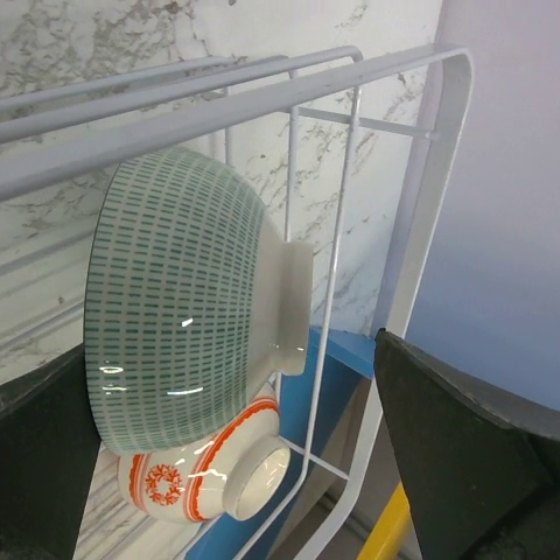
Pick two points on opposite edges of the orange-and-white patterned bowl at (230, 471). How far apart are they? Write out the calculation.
Physical size ≈ 8.5 cm
Edges: (140, 509), (279, 440)
Size in the image = √((279 − 140)² + (509 − 440)²) = 155 px
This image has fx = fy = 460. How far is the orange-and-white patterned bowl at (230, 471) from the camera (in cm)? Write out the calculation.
Distance from the camera = focal length × physical size ÷ size in the image = 460 × 8.5 ÷ 155 = 25.2 cm
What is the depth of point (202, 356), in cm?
11.5
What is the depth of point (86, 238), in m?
0.20
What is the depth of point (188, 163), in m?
0.12
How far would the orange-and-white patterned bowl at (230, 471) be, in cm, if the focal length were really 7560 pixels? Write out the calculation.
Distance from the camera = focal length × physical size ÷ size in the image = 7560 × 8.5 ÷ 155 = 414.6 cm
